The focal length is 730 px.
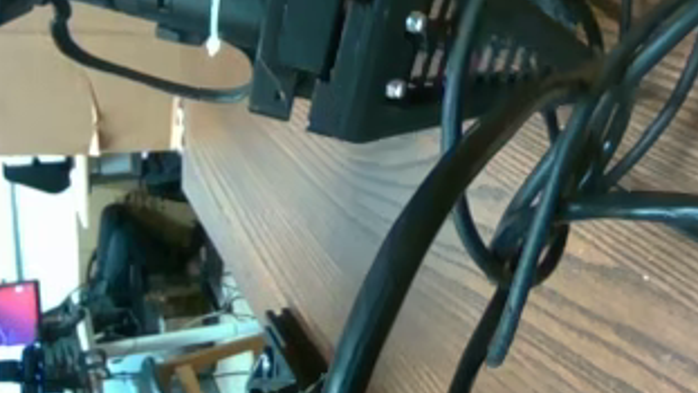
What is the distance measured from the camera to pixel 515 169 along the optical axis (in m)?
0.31

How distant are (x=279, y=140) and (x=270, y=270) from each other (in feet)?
0.39

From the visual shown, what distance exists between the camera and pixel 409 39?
21.3 centimetres

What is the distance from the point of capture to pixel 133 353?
8.435 feet

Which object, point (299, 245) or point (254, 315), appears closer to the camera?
point (299, 245)

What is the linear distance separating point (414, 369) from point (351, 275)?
8.9cm

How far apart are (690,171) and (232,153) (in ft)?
1.78

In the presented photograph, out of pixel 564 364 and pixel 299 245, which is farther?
pixel 299 245

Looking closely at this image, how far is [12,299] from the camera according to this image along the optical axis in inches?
132.01

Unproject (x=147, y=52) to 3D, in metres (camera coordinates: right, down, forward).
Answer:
(-0.260, -0.185, 0.928)

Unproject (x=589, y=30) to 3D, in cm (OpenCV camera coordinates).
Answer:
(8.6, -6.0, 26.1)

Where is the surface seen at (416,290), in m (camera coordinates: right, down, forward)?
(0.036, 0.051, 0.399)

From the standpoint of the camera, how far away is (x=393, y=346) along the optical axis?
431 millimetres

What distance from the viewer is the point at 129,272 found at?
11.358ft

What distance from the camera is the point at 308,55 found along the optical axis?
0.21 meters

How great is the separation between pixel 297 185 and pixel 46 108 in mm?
508

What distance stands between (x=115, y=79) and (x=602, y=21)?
0.78m

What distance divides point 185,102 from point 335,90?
0.73 meters

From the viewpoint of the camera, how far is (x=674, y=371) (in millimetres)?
243

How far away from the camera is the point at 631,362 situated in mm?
261

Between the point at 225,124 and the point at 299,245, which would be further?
the point at 225,124

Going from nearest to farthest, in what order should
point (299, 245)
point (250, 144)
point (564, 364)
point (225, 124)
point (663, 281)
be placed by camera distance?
point (663, 281)
point (564, 364)
point (299, 245)
point (250, 144)
point (225, 124)

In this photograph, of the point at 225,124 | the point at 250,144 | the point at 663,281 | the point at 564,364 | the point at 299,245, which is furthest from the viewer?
the point at 225,124
